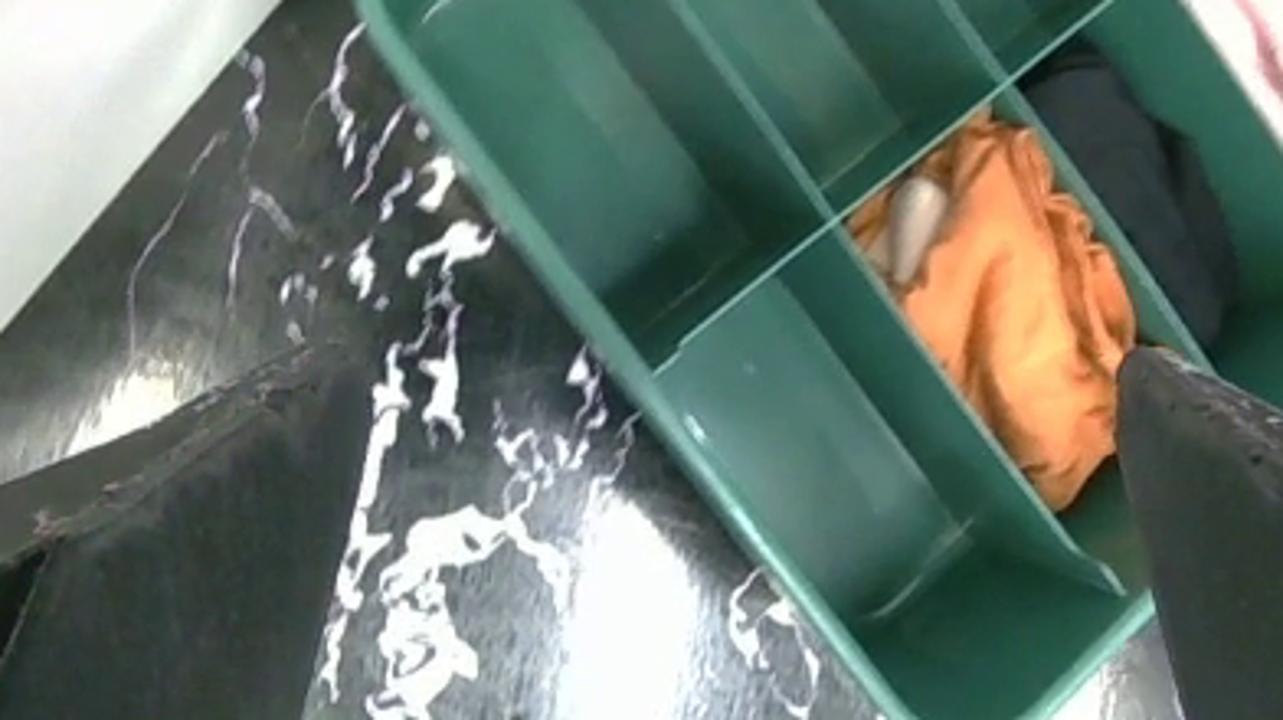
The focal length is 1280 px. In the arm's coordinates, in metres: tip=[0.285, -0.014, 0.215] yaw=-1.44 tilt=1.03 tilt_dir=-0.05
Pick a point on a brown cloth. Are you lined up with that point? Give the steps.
Brown cloth: pixel (1016, 306)
Going straight down, the gripper lands at: (528, 374)
Offset right in the image ≈ 0.114 m
Offset up in the image ≈ 0.019 m
Image right, in the arm's axes = (cos(yaw), sin(yaw)) = (cos(-1.44), sin(-1.44)) = (0.130, -0.991)
Image up, in the arm's axes = (-sin(yaw), cos(yaw)) = (0.991, 0.130)
Move = offset right × image right + offset up × image up = 0.114 × (0.130, -0.991) + 0.019 × (0.991, 0.130) = (0.034, -0.111) m
Goal = tip + move = (0.285, -0.014) + (0.034, -0.111) = (0.319, -0.125) m
Distance to move = √(0.034² + (-0.111)²) = 0.116 m
Lined up (within 0.02 m)? 0.116 ≥ 0.02, so no
